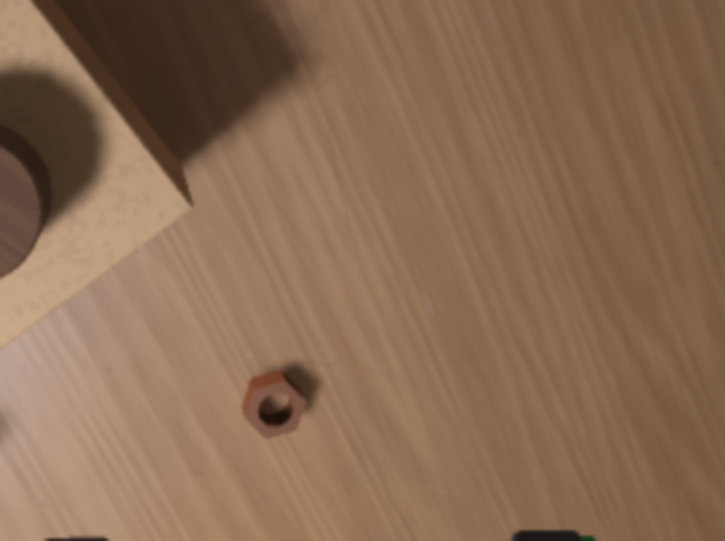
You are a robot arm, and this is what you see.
- Given 0.7 m, is the nut at pixel (273,421) nearer the camera than that? (yes/no)
- yes
- How far does the surface at (149,335) lie from the point of view of this shot? Measure in m.
- 0.400 m
- Could you estimate how far the surface at (375,162) is from the camera? Measure in m.
- 0.404 m
- Next, the distance between the surface at (149,335) and the nut at pixel (273,421). Measure in m.
- 0.071 m
